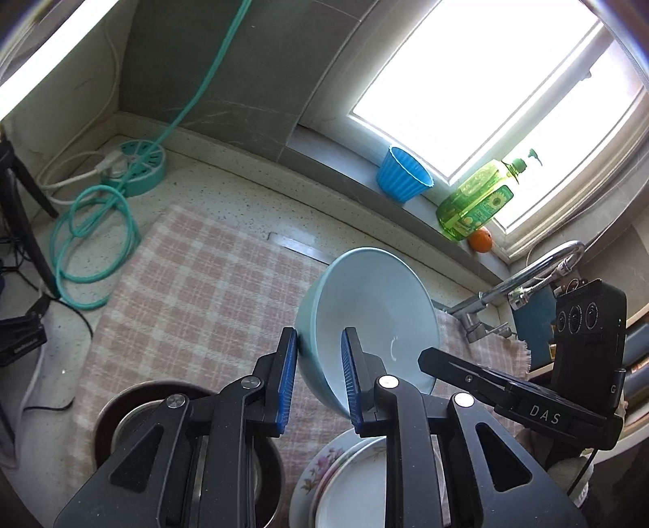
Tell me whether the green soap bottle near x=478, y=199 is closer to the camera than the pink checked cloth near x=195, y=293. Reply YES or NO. NO.
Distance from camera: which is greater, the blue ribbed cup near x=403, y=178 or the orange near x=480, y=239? orange
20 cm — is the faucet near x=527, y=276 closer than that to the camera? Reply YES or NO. NO.
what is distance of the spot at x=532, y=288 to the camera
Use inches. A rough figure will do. 18
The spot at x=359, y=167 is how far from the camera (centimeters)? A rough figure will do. 46
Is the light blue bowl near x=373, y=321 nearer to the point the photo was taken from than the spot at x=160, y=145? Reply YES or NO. YES.
